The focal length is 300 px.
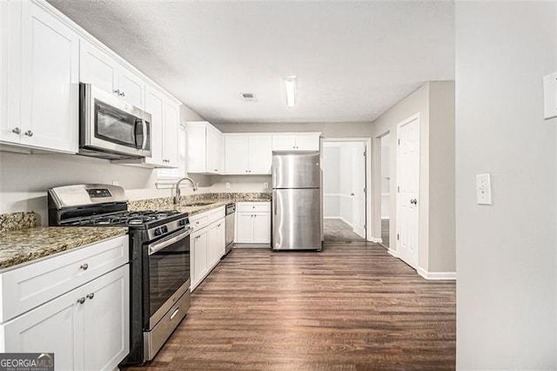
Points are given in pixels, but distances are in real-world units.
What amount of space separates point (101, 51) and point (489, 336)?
2.72m

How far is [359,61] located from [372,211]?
353 centimetres

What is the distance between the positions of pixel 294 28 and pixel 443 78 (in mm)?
2136

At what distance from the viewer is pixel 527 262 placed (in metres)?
0.92

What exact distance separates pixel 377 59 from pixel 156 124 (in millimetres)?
2298

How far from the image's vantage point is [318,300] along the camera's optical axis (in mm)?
2928

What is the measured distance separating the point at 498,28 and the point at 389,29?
151 cm

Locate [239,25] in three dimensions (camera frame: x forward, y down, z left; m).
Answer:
(2.34, -1.25, 0.30)

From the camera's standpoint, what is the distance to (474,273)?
1212 millimetres

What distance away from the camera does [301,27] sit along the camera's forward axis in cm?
235

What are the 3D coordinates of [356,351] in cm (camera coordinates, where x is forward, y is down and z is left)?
(205, 114, -53)

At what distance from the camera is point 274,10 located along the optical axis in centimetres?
214

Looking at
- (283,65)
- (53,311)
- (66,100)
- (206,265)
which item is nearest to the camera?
(53,311)

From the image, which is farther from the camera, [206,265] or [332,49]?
[206,265]

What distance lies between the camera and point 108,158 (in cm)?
261

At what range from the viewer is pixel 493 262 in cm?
109

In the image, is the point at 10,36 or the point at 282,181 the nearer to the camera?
the point at 10,36

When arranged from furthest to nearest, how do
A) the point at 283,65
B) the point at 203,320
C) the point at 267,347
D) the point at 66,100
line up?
the point at 283,65 → the point at 203,320 → the point at 267,347 → the point at 66,100

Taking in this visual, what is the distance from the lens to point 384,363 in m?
1.91

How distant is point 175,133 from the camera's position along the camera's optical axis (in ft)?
11.5

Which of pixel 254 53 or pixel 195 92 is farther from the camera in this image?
pixel 195 92

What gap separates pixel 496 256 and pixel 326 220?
8.69m

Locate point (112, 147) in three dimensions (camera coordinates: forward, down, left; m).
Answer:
(2.14, -0.27, 1.19)
